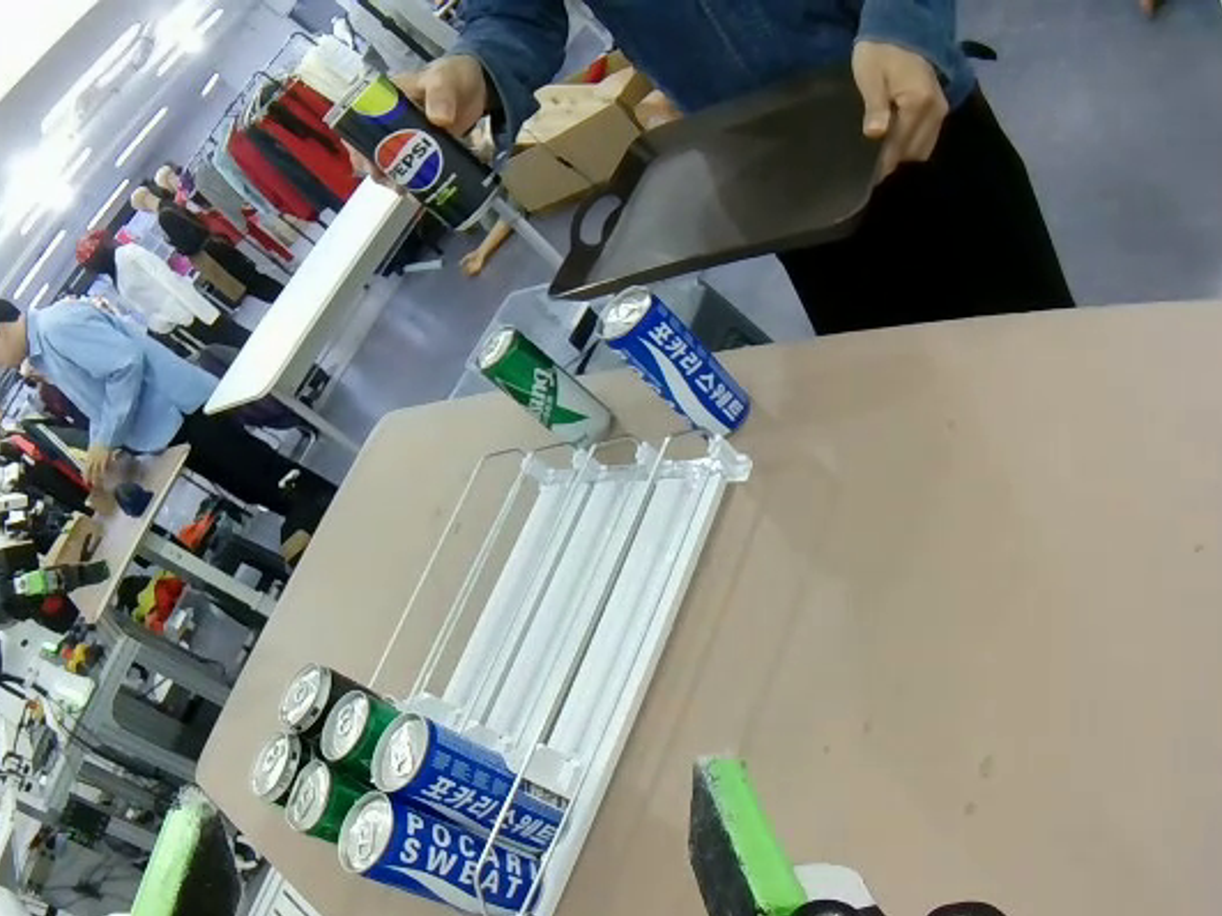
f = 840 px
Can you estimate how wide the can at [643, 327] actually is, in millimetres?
51
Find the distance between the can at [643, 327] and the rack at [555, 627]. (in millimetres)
242
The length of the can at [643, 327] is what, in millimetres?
135
